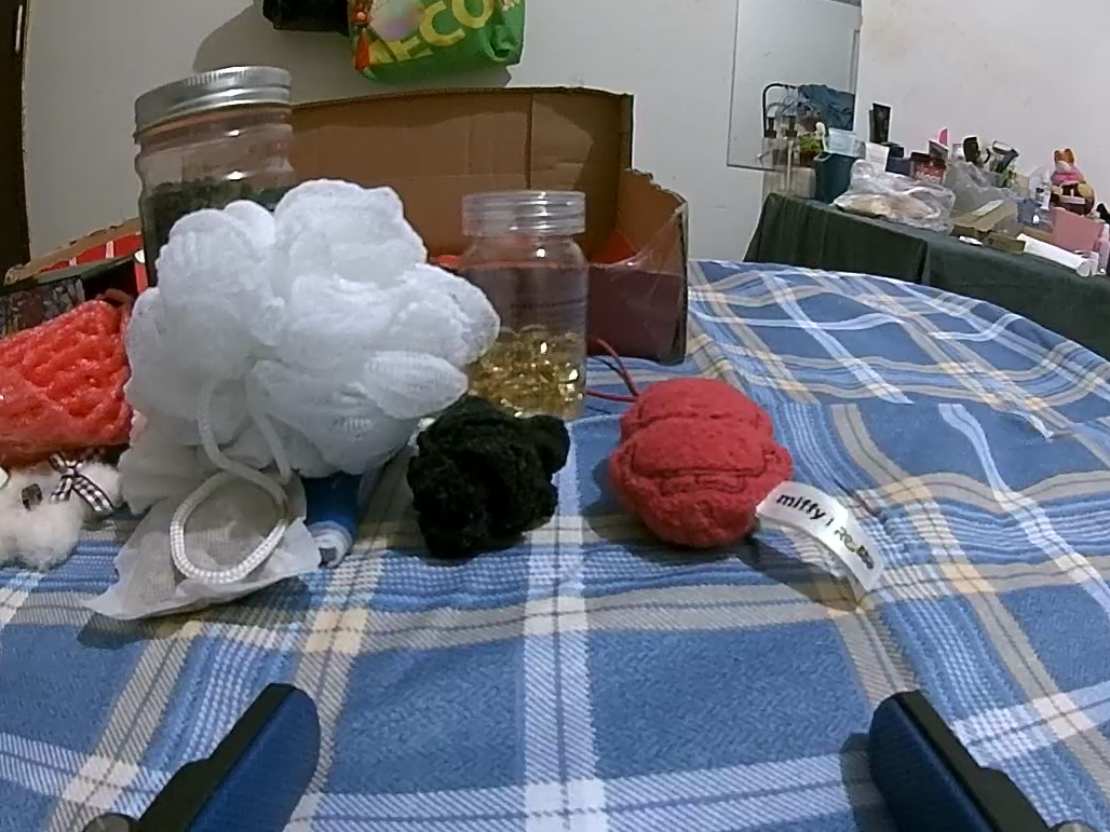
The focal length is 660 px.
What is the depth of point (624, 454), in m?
0.16
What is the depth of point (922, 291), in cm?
47.6
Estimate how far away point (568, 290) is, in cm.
20.2
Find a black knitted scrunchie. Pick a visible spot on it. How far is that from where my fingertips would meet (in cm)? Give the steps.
Where the fingertips would meet: at (599, 691), depth: about 12.9 cm
Black knitted scrunchie: at (482, 473), depth: about 14.4 cm
Ahead = object depth - fingertip depth = 14.4 - 12.9 = 1.5 cm
Right of the fingertips: about -2.6 cm
Down from the fingertips: about -4.4 cm
Distance = sqrt(ahead^2 + right^2 + down^2) = sqrt(1.5^2 + (-2.6)^2 + (-4.4)^2) = 5.3 cm
